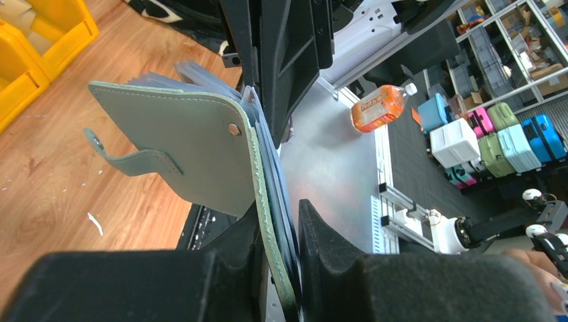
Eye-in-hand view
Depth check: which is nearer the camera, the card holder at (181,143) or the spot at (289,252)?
The spot at (289,252)
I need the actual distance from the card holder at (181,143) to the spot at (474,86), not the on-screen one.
Around 517.4 cm
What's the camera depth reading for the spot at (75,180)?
Around 37.4 cm
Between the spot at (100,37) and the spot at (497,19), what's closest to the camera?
The spot at (100,37)
